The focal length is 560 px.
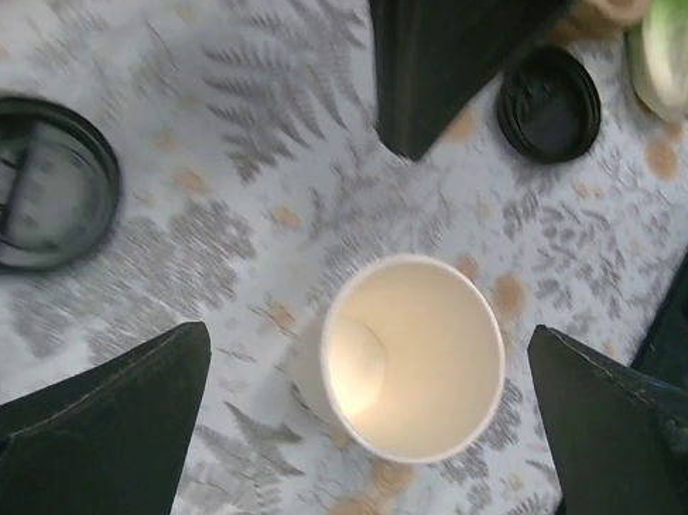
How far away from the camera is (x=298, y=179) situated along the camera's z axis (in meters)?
0.355

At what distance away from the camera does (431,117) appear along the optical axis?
7.52 inches

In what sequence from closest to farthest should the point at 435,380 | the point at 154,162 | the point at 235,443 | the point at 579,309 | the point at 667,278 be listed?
the point at 435,380
the point at 235,443
the point at 154,162
the point at 579,309
the point at 667,278

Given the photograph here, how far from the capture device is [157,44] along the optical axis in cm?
34.4

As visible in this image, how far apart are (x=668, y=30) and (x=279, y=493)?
17.84 inches

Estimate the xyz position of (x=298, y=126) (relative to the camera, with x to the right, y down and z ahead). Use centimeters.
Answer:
(-2.9, -8.5, 36.4)

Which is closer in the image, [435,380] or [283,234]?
[435,380]

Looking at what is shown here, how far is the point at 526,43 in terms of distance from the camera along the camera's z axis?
0.191m

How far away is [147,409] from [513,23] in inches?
6.41

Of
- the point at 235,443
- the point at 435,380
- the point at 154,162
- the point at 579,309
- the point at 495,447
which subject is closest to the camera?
the point at 435,380

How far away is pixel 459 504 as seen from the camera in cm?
34.2

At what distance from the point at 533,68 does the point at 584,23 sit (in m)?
0.047

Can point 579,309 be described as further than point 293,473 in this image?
Yes

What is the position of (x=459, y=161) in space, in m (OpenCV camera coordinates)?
(0.085, -0.070, 0.402)

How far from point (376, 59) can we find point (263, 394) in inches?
7.83

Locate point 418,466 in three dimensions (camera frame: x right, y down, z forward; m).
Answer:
(0.047, 0.130, 0.338)

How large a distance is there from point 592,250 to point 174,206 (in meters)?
0.312

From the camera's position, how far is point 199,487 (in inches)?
11.62

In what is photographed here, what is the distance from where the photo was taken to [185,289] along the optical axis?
0.316 metres

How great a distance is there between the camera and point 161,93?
338 millimetres

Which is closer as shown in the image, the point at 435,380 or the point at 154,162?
the point at 435,380

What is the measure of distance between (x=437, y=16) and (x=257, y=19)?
0.231m

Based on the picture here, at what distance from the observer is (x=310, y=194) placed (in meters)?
0.356
